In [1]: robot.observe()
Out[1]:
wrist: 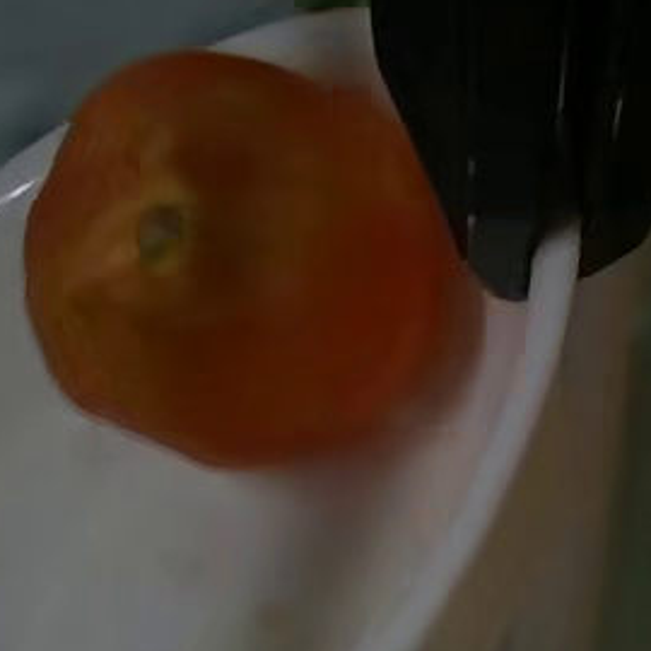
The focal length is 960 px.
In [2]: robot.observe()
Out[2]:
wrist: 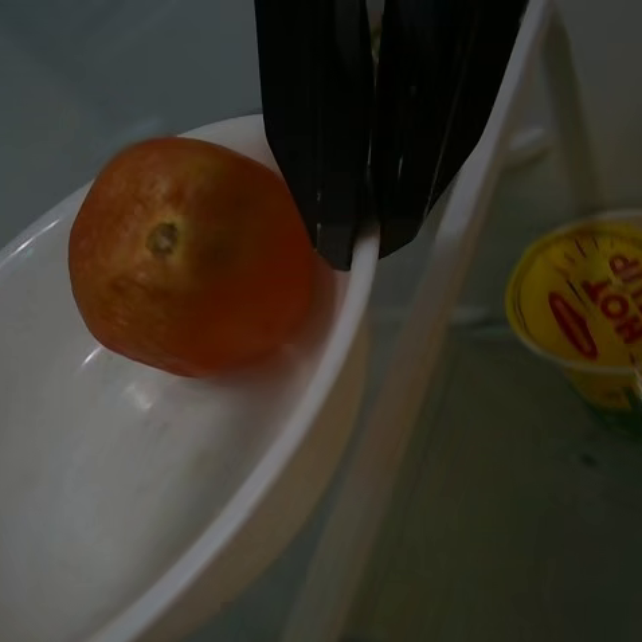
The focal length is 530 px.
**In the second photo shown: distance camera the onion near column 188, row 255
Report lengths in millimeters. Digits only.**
118

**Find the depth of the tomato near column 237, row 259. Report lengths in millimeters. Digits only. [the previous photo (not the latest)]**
118

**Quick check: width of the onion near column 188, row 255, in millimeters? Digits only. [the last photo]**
63

